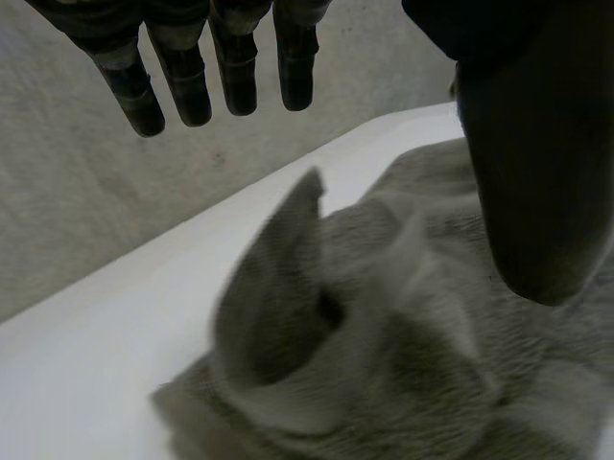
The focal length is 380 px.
Pixel (396,93) has a depth from the camera of 97 cm.
Relative to the camera, pixel (280,161) sits at a depth of 78 cm.
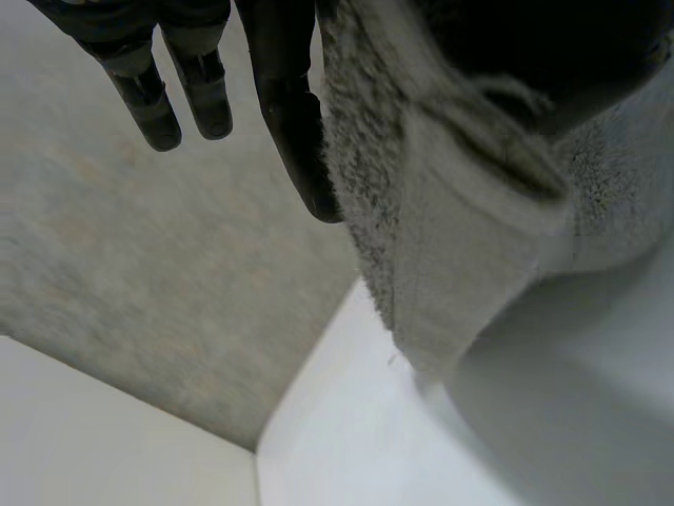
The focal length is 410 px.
Pixel (451,409) has a depth from the camera of 33 cm.
Relative to the camera, pixel (176,245) sits at a depth of 64 cm.
